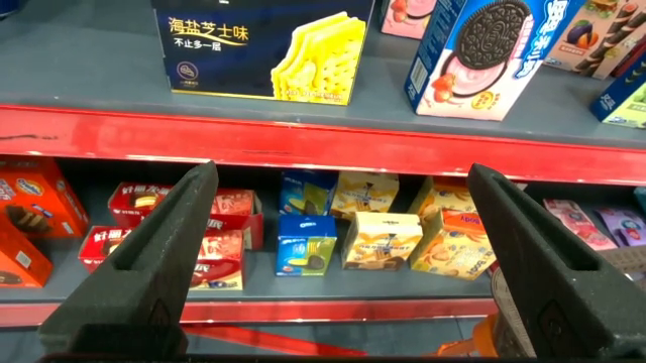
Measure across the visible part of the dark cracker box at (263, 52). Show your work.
Physical size: about 14.7 cm
Endpoints: (164, 52), (361, 52)
Apparent size = 361 - 164 = 197 px
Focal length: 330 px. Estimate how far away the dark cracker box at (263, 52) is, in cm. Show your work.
Depth = focal length * physical size / apparent size = 330 * 14.7 / 197 = 24.6 cm
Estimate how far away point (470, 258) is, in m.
0.623
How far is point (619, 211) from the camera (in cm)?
84.0
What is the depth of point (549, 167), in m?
0.313
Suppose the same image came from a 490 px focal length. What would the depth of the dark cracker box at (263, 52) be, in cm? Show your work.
Depth = focal length * physical size / apparent size = 490 * 14.7 / 197 = 36.6 cm
